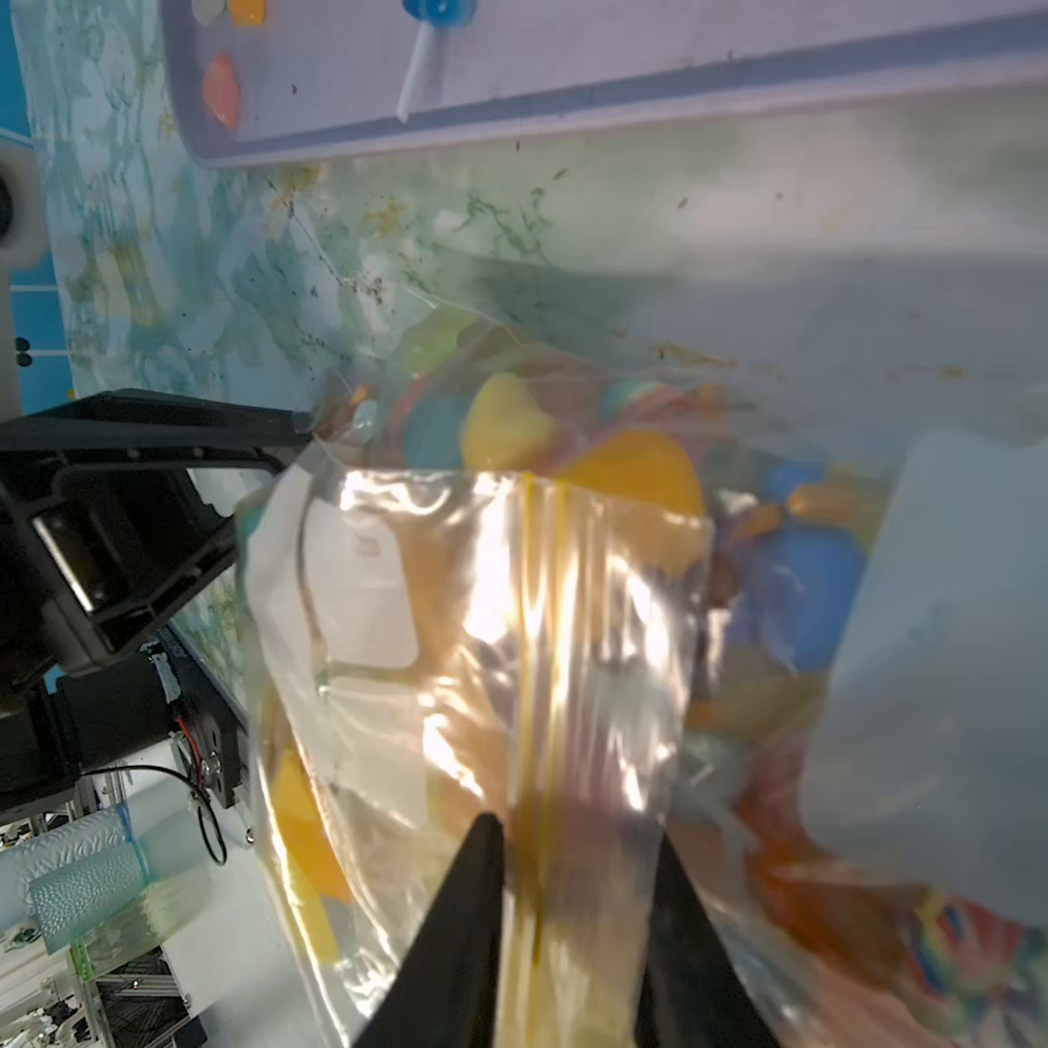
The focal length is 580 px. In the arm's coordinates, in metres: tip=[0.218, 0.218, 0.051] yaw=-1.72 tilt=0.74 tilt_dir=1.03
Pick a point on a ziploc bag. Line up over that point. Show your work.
Ziploc bag: pixel (472, 613)
Where the gripper would land: (550, 846)
Offset right in the image: about -0.011 m
Offset up in the image: about 0.036 m
Image right, in the arm's axes = (cos(yaw), sin(yaw)) = (cos(-1.72), sin(-1.72)) = (-0.149, -0.989)
Image up, in the arm's axes = (-sin(yaw), cos(yaw)) = (0.989, -0.149)
Move = offset right * image right + offset up * image up = -0.011 * (-0.149, -0.989) + 0.036 * (0.989, -0.149) = (0.037, 0.006) m
New position = tip + move = (0.218, 0.218) + (0.037, 0.006) = (0.255, 0.224) m
Distance to move = sqrt(0.037^2 + 0.006^2) = 0.037 m
Lined up before moving (within 0.02 m)? 0.037 >= 0.02, so no
